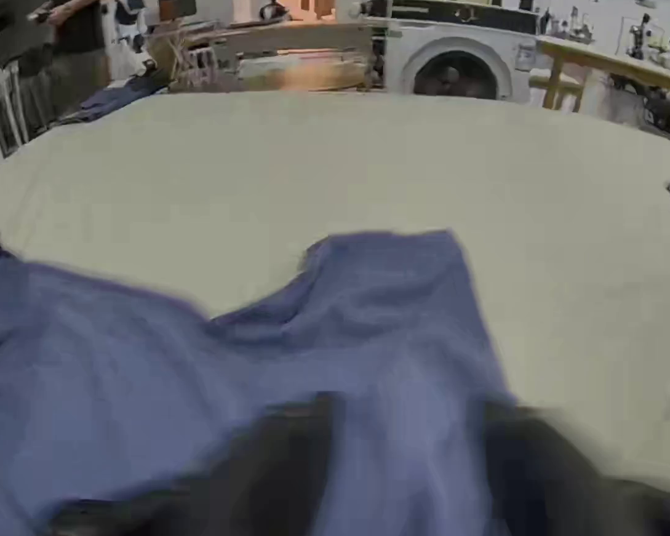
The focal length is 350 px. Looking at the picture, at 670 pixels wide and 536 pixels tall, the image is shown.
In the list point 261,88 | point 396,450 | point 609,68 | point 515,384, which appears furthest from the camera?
point 261,88

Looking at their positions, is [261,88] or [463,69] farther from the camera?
[261,88]

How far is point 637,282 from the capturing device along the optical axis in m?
0.270

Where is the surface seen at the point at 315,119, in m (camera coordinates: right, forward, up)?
(-0.047, 0.677, 0.302)

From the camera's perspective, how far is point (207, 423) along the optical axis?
209mm

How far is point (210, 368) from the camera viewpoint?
0.794ft

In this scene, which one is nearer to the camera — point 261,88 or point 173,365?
point 173,365

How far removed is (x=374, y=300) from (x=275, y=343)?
0.272 feet

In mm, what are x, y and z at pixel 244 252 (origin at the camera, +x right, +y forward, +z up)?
(-93, 354, 15)

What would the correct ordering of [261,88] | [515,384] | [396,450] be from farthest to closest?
1. [261,88]
2. [515,384]
3. [396,450]

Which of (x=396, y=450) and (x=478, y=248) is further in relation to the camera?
(x=478, y=248)

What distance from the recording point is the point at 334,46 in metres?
1.323

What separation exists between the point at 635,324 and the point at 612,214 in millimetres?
210

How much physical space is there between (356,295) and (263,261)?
0.112 m

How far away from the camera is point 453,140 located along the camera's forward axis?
0.562 metres

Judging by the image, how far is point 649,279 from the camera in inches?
10.65

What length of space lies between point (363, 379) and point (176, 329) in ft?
0.515

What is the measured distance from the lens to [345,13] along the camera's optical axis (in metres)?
4.945

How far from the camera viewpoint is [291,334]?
0.259m

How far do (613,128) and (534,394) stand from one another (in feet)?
2.836

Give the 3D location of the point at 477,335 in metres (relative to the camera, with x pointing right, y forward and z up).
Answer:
(0.100, 0.234, -0.050)

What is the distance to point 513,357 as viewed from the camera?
0.235 metres

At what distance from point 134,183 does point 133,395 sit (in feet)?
1.299
